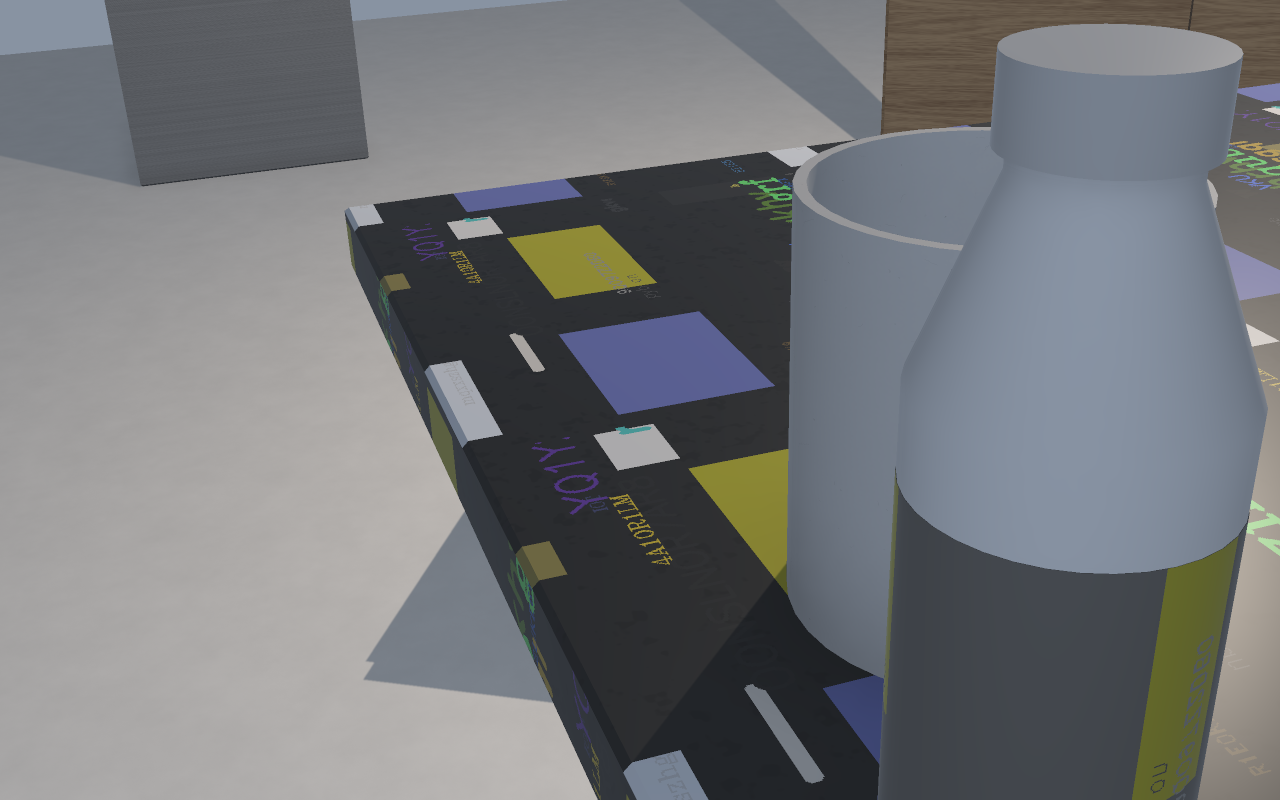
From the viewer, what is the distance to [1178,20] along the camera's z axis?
1.322 m

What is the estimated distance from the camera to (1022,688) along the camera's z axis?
0.198m

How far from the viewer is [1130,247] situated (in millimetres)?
177

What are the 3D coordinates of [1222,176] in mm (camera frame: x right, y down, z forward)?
(262, -101, 635)

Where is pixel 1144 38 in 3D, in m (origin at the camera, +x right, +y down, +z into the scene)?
(0.066, -0.047, 0.185)

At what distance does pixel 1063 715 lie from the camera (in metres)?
0.198

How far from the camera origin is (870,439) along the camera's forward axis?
11.67 inches

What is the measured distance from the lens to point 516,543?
0.377 meters

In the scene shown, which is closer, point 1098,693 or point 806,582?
point 1098,693

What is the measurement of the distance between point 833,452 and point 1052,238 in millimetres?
131

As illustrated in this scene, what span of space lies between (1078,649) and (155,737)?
4.280ft

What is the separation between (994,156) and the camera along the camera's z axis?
0.344 meters

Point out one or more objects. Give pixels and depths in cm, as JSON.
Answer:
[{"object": "bottle", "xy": [1076, 441], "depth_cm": 18.1}]

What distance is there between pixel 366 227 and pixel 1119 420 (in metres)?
0.474

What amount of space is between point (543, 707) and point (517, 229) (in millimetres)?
857

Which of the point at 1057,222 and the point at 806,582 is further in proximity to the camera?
the point at 806,582

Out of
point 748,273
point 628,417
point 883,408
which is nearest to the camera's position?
point 883,408

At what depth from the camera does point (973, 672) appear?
0.201 m
